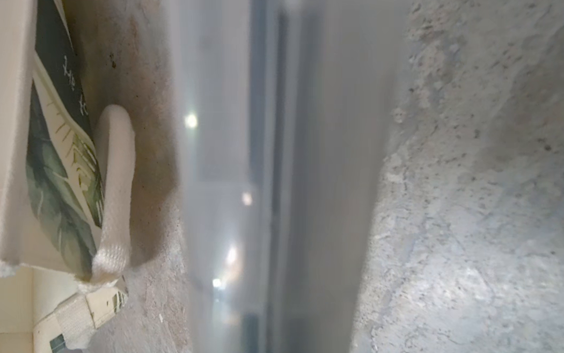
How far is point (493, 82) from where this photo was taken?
0.110 metres

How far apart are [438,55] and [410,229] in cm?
6.0

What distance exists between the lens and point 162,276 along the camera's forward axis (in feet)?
1.015

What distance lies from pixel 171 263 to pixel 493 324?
0.227 metres

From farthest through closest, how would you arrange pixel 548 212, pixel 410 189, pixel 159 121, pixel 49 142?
pixel 159 121 > pixel 49 142 > pixel 410 189 > pixel 548 212

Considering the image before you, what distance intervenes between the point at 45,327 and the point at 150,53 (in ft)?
0.794

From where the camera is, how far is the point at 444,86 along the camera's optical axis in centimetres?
11.9

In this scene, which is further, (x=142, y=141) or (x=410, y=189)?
(x=142, y=141)

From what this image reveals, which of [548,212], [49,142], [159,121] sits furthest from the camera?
[159,121]

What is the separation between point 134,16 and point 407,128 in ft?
0.624

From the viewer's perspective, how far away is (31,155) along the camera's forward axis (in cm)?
16.5

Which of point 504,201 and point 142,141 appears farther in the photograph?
point 142,141

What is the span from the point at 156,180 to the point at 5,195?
12.4cm

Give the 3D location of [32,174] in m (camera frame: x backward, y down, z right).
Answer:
(-0.163, -0.001, -0.118)

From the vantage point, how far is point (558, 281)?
0.115m

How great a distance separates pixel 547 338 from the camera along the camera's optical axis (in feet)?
0.402

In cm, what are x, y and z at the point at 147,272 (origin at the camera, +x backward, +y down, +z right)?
(-33.0, 8.2, -12.6)

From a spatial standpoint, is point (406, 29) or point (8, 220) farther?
point (8, 220)

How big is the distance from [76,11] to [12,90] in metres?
0.154

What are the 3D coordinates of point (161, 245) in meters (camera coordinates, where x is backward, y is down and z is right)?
(-0.294, 0.052, -0.100)

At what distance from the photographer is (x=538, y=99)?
0.104 m

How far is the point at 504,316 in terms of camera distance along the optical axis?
129mm

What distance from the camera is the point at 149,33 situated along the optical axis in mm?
220
